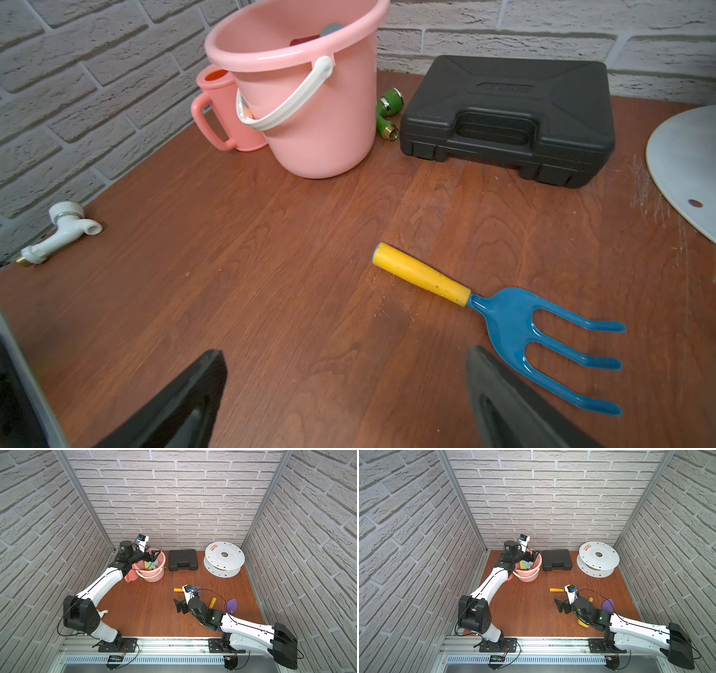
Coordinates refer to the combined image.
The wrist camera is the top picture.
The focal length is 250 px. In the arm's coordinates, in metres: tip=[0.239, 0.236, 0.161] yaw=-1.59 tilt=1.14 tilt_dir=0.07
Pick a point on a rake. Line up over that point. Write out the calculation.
Rake: pixel (500, 322)
Spot straight below the gripper: (380, 403)
Gap right in the image: about 0.115 m
Gap up in the image: about 0.056 m
Image right, in the arm's axes = (cos(yaw), sin(yaw)) = (cos(-1.59), sin(-1.59)) = (-0.019, -1.000)
Image up, in the arm's axes = (-sin(yaw), cos(yaw)) = (1.000, -0.019)
Move = gap right * image right + gap up * image up = 0.115 * (-0.019, -1.000) + 0.056 * (1.000, -0.019) = (0.054, -0.116) m
Target = tip + move = (0.239, 0.236) + (0.054, -0.116) = (0.293, 0.120) m
Length of the move = sqrt(0.054^2 + (-0.116)^2) = 0.128 m
Lined up before the move (within 0.02 m)? 0.128 >= 0.02, so no
